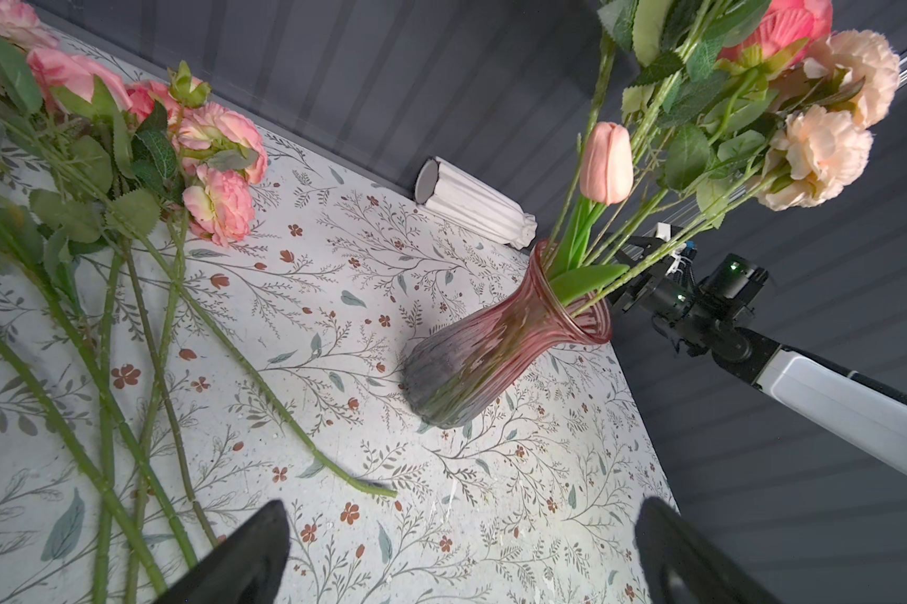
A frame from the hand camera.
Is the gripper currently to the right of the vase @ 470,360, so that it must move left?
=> no
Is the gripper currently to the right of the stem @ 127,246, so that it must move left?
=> yes
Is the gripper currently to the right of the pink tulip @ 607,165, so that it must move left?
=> no
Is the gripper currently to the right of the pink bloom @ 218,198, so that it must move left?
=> yes
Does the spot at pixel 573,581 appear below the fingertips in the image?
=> Yes.
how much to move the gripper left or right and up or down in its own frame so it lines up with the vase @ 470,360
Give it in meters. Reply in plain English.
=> The in-plane displacement from the gripper axis to the vase @ 470,360 amounts to 0.011 meters to the right and 0.100 meters down.
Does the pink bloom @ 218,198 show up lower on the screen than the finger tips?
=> No.
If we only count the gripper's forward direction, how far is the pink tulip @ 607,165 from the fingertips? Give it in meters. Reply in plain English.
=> I'd say 0.172 meters.
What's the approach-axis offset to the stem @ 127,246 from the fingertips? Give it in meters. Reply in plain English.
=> Roughly 0.219 meters ahead of the tips.
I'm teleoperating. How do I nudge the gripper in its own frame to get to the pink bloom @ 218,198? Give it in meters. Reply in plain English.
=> Shift 0.218 meters to the left, 0.033 meters up and 0.273 meters forward.
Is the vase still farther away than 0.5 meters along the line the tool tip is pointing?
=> no
